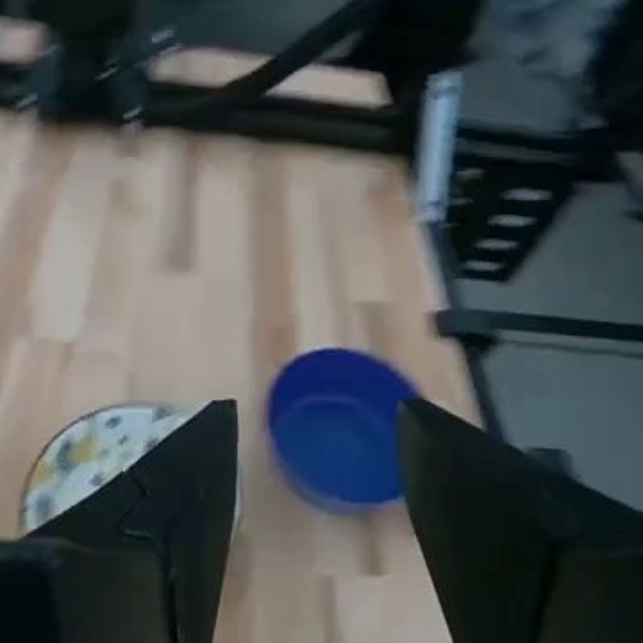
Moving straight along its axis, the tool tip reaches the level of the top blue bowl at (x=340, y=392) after 30.8 cm.
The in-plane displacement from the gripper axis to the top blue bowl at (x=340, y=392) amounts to 4.3 cm to the right and 14.5 cm down.
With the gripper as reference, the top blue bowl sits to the right.
